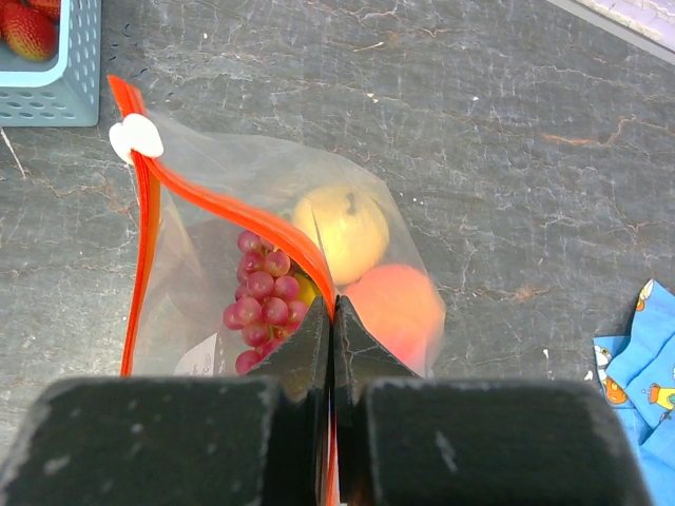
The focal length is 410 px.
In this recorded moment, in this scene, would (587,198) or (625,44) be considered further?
(625,44)

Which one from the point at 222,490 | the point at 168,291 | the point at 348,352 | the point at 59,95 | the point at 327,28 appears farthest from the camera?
the point at 327,28

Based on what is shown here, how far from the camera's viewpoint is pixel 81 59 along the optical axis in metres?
0.301

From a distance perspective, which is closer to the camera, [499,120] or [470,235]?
[470,235]

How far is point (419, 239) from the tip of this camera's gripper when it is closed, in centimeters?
24.0

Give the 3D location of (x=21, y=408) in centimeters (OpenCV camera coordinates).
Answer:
(-22.8, 11.1, 29.4)

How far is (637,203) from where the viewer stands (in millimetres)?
427

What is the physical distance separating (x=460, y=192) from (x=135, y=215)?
28.9 cm

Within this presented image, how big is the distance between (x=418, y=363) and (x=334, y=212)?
0.489ft

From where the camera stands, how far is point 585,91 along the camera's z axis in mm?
445

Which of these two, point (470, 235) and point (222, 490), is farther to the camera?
point (470, 235)

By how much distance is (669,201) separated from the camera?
1.427 feet

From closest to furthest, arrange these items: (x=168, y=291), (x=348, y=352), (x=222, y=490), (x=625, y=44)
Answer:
(x=222, y=490) < (x=348, y=352) < (x=168, y=291) < (x=625, y=44)

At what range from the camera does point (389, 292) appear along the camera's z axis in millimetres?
361

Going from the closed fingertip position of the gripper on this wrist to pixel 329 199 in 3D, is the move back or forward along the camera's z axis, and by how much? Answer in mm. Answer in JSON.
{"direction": "forward", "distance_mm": 220}

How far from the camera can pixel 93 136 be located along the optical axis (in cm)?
34.1

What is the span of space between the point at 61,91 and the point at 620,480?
0.354m

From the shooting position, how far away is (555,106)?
1.420 ft

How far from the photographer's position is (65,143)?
0.336m

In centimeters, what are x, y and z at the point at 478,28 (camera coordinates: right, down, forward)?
(15.1, -24.1, 43.6)

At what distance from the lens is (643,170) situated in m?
0.437

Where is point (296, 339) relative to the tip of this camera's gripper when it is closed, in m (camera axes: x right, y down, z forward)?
(-0.008, 0.004, -0.049)

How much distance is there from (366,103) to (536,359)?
0.286m

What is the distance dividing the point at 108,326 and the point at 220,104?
209 mm

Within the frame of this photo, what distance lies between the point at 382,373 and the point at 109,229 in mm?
317

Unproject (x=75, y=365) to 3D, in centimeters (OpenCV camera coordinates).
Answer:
(-19.6, 8.3, 30.5)

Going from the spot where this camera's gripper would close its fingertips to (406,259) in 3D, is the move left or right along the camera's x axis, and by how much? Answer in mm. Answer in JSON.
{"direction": "right", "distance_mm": 64}
